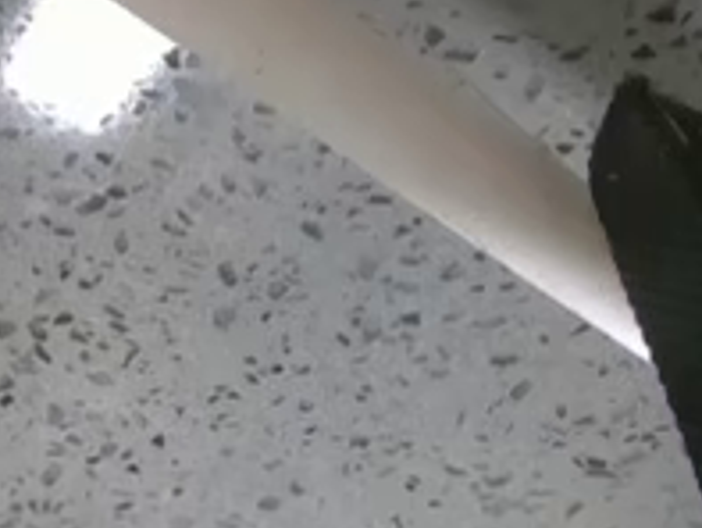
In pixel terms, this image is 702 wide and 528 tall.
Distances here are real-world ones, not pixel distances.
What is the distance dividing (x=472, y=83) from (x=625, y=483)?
79mm

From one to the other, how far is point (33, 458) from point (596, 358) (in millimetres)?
93

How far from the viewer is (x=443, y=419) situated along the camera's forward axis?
0.195 metres

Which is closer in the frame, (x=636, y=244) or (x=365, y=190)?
(x=636, y=244)

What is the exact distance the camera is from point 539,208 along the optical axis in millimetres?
127

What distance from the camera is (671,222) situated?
0.370ft

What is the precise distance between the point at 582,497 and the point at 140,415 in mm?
74

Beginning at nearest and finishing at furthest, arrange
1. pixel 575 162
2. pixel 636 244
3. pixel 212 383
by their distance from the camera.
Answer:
pixel 636 244 → pixel 575 162 → pixel 212 383

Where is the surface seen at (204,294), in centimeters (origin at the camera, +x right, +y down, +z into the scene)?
(-2.3, 0.5, 17.8)

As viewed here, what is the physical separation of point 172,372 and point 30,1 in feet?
0.218

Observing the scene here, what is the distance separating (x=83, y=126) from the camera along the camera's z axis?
160 mm

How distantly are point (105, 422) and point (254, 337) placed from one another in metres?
0.031

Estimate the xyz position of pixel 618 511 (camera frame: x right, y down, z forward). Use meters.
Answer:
(0.042, 0.040, 0.209)

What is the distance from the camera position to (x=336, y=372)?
0.188 m

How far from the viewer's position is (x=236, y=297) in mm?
179

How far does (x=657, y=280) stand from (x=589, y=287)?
0.051ft

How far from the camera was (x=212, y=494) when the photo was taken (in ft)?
0.664

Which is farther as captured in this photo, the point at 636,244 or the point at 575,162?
the point at 575,162

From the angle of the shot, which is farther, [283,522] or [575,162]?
[283,522]

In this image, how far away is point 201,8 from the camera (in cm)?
11.0

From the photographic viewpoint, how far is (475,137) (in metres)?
0.123

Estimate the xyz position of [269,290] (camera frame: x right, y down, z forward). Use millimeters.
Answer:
(-13, 4, 178)

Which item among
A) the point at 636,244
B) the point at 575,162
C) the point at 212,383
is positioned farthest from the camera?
the point at 212,383
